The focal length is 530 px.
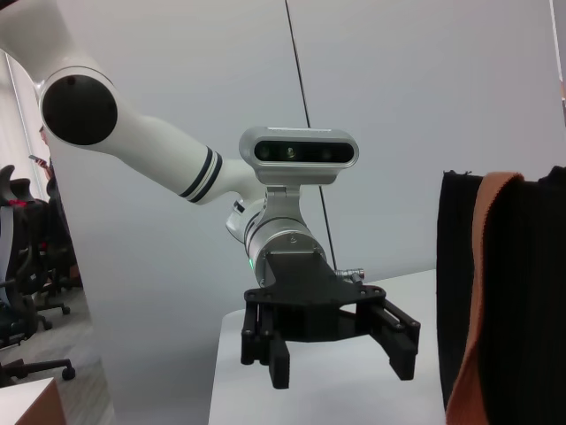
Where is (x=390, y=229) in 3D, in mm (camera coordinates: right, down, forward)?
(165, 26, 868)

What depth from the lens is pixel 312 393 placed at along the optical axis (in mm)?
526

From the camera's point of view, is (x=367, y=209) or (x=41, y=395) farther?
(x=41, y=395)

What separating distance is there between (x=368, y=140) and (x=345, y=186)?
0.081 metres

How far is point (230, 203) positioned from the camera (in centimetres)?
84.0

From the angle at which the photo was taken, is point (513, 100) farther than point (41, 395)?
No

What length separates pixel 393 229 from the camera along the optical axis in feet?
2.850

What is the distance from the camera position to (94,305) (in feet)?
2.780

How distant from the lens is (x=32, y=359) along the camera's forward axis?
3.214 metres

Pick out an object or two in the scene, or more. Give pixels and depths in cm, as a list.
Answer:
- bag (530, 284): 32.5 cm

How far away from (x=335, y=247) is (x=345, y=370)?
1.065ft

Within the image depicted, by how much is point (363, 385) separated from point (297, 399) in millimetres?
65

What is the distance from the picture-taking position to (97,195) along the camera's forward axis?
32.58 inches

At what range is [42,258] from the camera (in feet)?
11.806

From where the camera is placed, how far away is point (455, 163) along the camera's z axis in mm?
862

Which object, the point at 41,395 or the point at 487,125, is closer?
the point at 487,125

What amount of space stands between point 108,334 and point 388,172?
0.514 m

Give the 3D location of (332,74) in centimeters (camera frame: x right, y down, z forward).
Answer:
(6.7, -21.6, 83.5)
